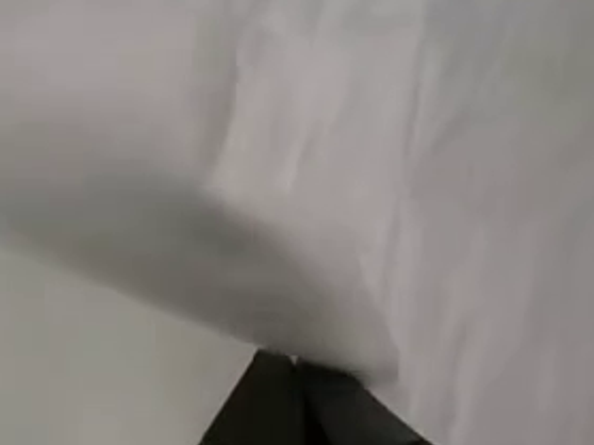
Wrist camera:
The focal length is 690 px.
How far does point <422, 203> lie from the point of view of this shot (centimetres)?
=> 17.0
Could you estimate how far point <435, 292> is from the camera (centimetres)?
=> 16.2
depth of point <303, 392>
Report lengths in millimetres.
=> 87
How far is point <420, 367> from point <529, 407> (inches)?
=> 1.0
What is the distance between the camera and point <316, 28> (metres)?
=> 0.193
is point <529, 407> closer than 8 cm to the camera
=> No.
